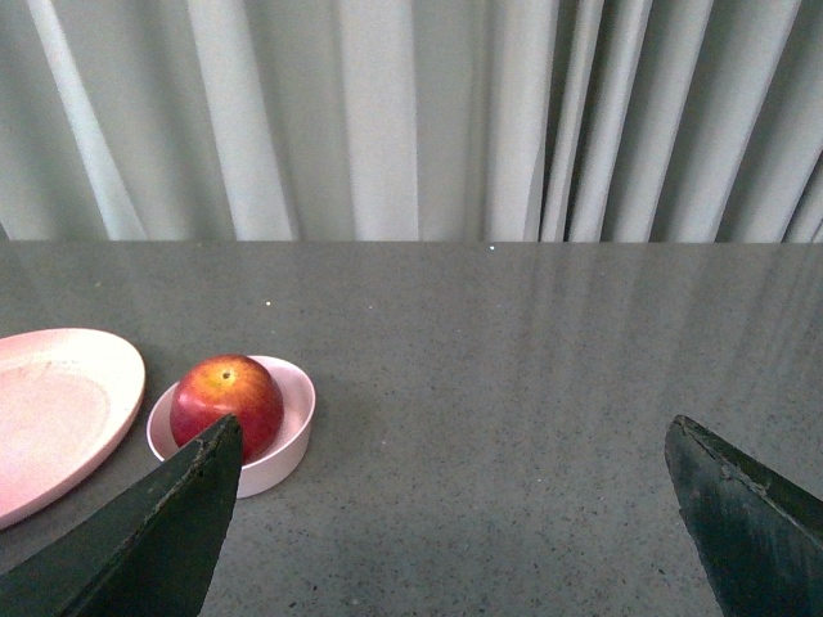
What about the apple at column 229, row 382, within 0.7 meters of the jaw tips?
Yes
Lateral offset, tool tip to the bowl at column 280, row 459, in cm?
Left by 9.9 centimeters
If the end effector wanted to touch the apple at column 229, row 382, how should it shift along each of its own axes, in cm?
Left by 13.4 centimeters, down by 14.7 centimeters and forward by 20.6 centimeters
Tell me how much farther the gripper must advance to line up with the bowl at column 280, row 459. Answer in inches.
About 7.1 inches
